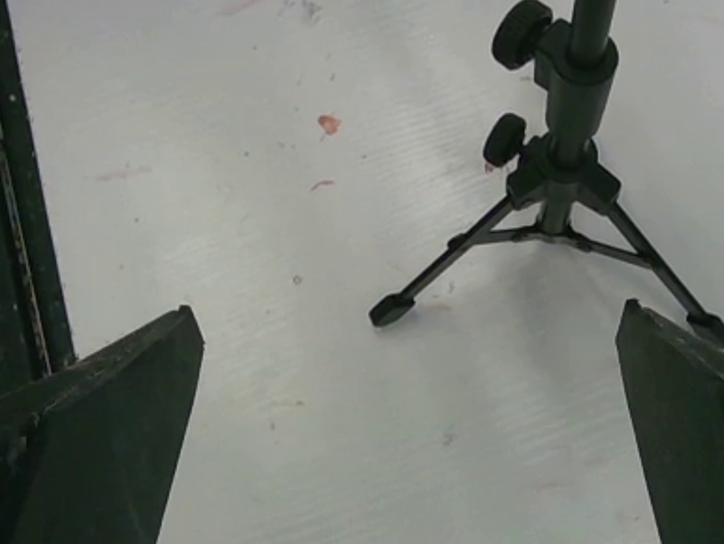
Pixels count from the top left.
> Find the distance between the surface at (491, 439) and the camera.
33.6 centimetres
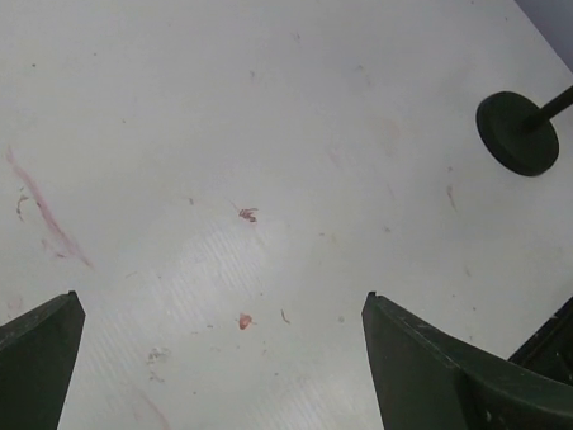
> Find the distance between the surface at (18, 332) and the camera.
10.3 centimetres
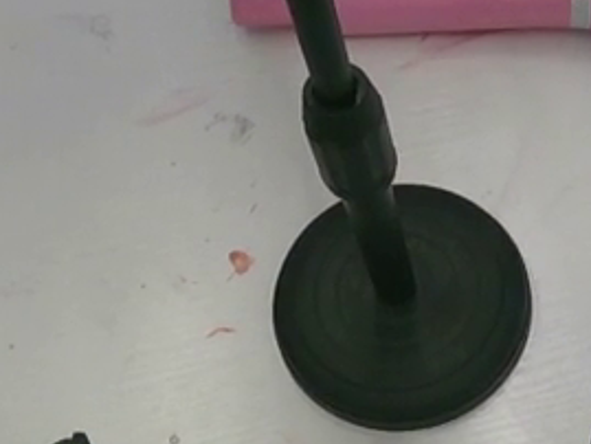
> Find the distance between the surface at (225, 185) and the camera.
42.2 centimetres
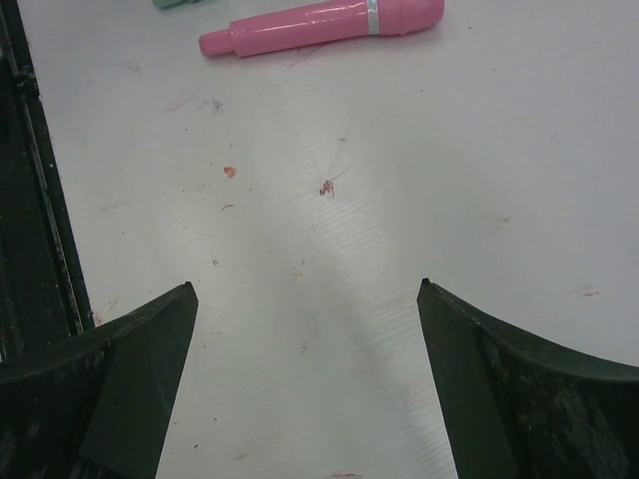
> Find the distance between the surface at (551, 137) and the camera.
34.2 centimetres
